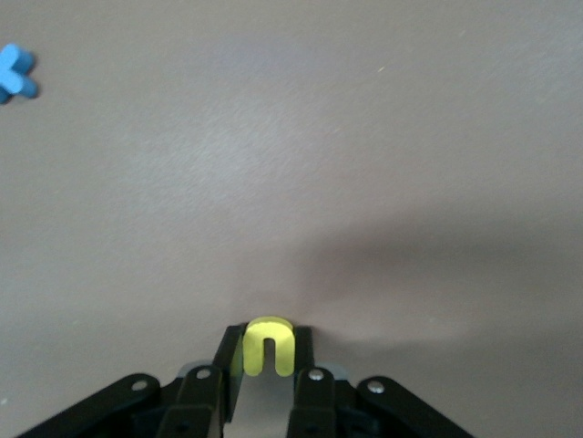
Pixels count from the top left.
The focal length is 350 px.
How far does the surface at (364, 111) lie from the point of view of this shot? 0.151m from the camera.
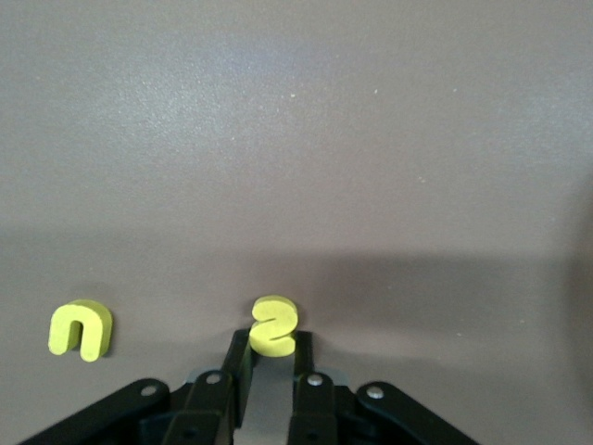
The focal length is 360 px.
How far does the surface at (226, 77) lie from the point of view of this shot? 0.151m from the camera.
